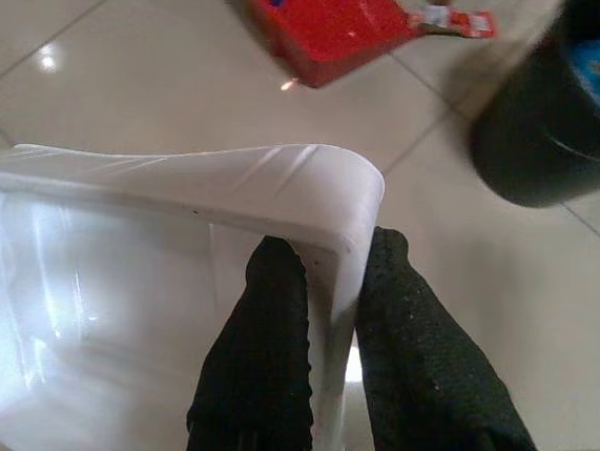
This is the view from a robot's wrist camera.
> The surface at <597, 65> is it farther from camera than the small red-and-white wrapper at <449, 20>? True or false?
false
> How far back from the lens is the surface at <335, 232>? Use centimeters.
7.5 cm
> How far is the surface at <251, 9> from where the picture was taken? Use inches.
26.0 in
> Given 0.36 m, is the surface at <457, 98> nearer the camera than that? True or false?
false
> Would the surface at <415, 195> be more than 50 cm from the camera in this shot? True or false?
true
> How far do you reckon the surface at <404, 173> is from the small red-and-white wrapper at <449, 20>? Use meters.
0.271 m
